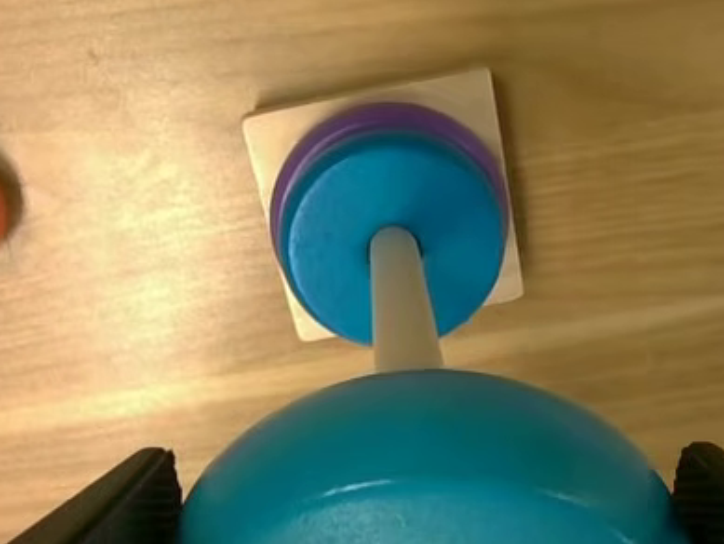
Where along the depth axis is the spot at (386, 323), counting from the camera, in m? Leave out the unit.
0.158
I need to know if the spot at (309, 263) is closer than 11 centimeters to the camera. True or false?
false
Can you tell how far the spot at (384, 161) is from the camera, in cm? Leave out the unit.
20.4
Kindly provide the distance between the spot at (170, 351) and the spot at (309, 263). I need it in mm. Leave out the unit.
102
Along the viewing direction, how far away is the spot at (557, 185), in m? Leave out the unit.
0.267
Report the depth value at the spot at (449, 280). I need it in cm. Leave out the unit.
21.9
